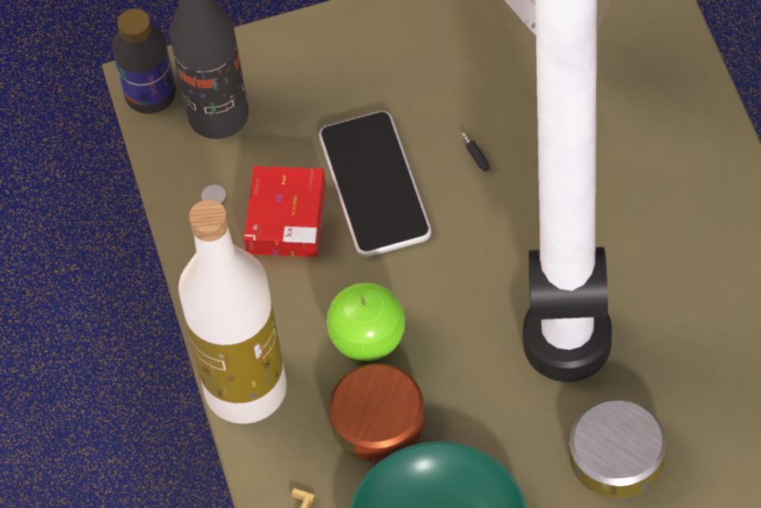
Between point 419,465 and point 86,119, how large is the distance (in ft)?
4.465

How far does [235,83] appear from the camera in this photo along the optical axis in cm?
245.8

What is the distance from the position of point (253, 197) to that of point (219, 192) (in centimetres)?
5.0

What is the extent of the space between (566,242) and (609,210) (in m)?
0.256

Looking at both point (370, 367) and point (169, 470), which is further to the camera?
point (169, 470)

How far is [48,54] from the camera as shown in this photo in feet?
11.812

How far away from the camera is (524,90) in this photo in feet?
8.278

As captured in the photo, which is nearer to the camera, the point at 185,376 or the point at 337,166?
the point at 337,166

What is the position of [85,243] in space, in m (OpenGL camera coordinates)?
(-0.391, 0.014, -3.442)

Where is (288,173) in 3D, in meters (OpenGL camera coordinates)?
(-0.087, 0.076, -2.457)

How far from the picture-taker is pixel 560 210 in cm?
217.0

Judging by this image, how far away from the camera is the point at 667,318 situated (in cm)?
238.7

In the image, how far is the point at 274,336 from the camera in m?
2.278

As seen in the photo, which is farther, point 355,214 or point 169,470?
point 169,470

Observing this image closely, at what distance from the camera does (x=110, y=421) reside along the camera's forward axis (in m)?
3.305

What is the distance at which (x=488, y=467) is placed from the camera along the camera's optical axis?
7.525ft

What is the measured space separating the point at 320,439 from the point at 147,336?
1.051 meters
